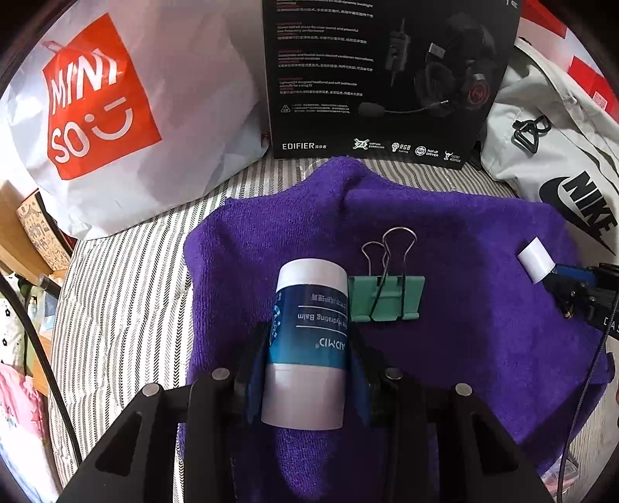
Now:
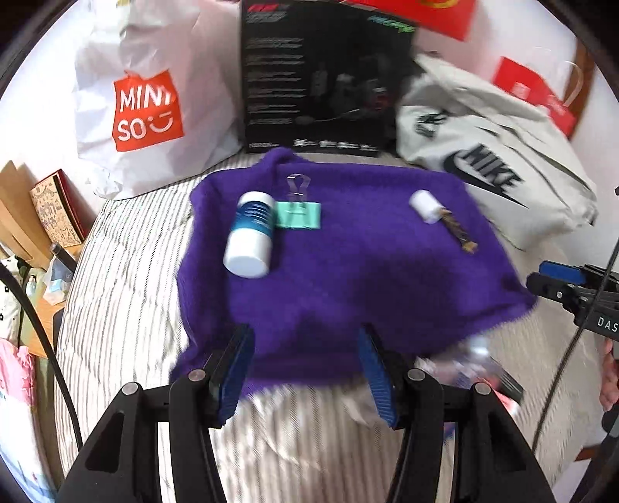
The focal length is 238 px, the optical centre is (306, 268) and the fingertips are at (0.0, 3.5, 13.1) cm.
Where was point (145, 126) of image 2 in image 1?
[85, 134]
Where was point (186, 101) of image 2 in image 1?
[151, 69]
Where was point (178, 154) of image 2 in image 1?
[156, 171]
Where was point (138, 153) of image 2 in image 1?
[89, 179]
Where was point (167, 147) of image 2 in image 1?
[134, 164]
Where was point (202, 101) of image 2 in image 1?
[189, 69]
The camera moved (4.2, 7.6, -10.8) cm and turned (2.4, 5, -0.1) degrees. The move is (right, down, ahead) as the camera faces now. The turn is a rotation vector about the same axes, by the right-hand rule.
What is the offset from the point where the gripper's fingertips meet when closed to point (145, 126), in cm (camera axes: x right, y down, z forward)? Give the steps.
Match in image 1: (85, 134)
Lens distortion: too large to triangulate
Estimated depth ≈ 16.8 cm
Right of the camera ≈ -16.3 cm
Down from the camera ≈ -14.5 cm
From the fingertips = (right, down, depth) − fingertips = (-16.3, -14.5, 16.8) − (0.0, 3.5, 13.1) = (-16.3, -18.0, 3.7) cm
Is that point where the fingertips would close? no
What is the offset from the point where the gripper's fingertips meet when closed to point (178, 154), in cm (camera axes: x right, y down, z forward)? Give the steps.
Match in image 1: (156, 171)
Lens distortion: too large to triangulate
Estimated depth ≈ 22.7 cm
Right of the camera ≈ -15.0 cm
Down from the camera ≈ -13.4 cm
From the fingertips = (right, down, depth) − fingertips = (-15.0, -13.4, 22.7) − (0.0, 3.5, 13.1) = (-15.0, -16.9, 9.6) cm
Is that point where the fingertips would close? no
